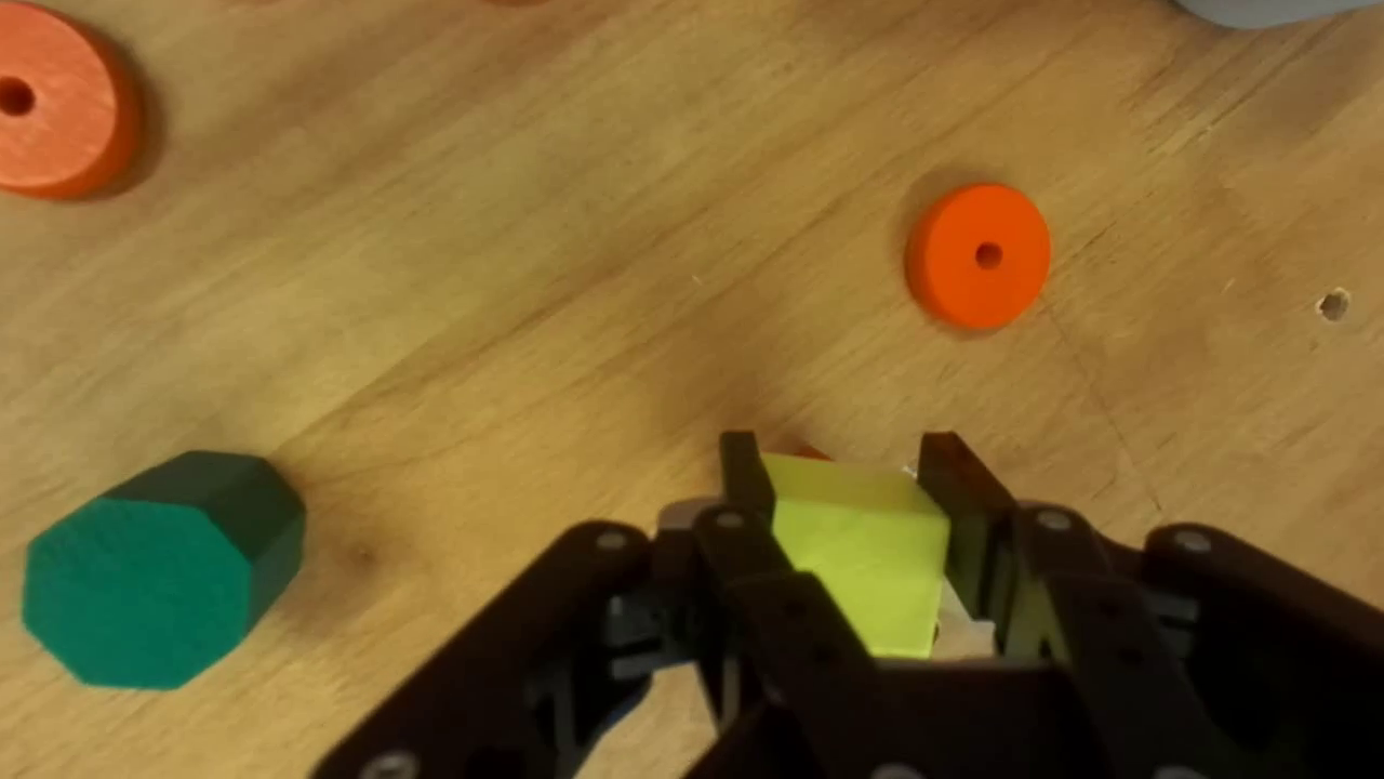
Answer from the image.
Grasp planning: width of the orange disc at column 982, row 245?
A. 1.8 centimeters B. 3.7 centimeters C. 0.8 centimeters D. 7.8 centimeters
B. 3.7 centimeters
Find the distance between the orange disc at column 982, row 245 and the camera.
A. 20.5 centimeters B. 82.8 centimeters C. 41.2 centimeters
A. 20.5 centimeters
